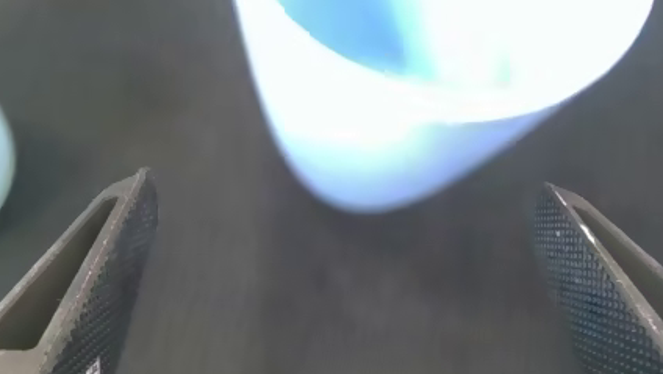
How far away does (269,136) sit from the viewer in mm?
189

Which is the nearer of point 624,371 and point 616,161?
point 624,371

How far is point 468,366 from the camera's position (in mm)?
169

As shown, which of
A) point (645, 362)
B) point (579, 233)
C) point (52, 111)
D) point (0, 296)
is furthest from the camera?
point (52, 111)

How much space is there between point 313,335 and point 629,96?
15.6 cm

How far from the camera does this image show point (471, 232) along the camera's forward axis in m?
0.184

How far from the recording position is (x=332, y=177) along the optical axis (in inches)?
5.87

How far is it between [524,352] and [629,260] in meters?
0.084

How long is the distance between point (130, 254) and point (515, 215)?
137 millimetres

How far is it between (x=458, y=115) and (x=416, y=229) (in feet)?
0.341

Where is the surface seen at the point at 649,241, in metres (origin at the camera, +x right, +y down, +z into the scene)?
(0.116, 0.020, 0.189)

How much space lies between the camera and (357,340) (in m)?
0.168

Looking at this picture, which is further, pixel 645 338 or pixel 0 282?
pixel 0 282

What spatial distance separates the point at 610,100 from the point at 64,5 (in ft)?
0.719

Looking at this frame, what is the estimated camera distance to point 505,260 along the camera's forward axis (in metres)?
0.182

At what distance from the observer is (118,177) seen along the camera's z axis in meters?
0.179

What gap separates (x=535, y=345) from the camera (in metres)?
0.173

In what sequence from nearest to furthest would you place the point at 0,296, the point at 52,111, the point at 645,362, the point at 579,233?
the point at 645,362 → the point at 579,233 → the point at 0,296 → the point at 52,111

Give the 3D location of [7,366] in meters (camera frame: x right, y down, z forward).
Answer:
(-0.048, 0.026, 0.070)

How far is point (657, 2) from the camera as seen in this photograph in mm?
224

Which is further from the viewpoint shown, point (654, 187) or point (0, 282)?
point (654, 187)

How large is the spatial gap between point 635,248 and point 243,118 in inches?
5.28

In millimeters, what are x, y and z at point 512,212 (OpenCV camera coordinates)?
(65, 9, 188)
